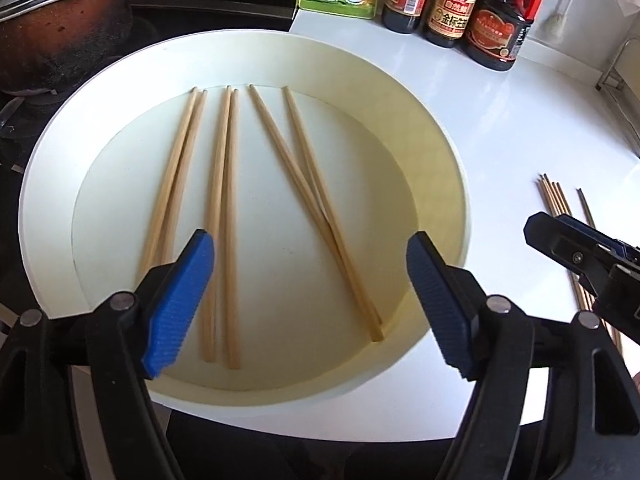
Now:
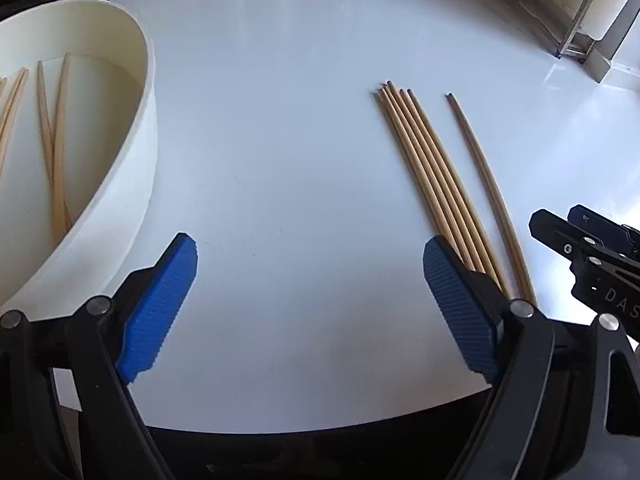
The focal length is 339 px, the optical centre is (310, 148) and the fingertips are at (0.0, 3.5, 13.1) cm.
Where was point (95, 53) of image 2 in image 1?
[324, 97]
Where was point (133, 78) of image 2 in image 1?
[373, 134]
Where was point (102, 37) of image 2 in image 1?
[343, 86]
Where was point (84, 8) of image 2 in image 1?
[326, 52]
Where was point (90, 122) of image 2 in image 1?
[341, 168]
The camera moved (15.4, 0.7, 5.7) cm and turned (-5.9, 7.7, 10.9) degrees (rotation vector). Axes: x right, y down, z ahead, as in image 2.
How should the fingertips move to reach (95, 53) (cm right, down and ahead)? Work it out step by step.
Match in image 1: (324, 97)
Lens distortion: too large to triangulate
Estimated depth ≈ 25.4 cm
Right of the camera ≈ -19.5 cm
Down from the camera ≈ -8.7 cm
Offset = (right, down, depth) − fingertips = (-19.5, -8.7, 25.4) − (0.0, 3.5, 13.1) = (-19.5, -12.2, 12.3) cm
Between the fingers? no
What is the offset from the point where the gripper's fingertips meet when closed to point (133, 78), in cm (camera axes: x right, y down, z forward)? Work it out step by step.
Match in image 1: (373, 134)
Lens distortion: too large to triangulate
Estimated depth ≈ 24.6 cm
Right of the camera ≈ -14.5 cm
Down from the camera ≈ -5.8 cm
Offset = (right, down, depth) − fingertips = (-14.5, -5.8, 24.6) − (0.0, 3.5, 13.1) = (-14.5, -9.3, 11.5) cm
Between the fingers? no
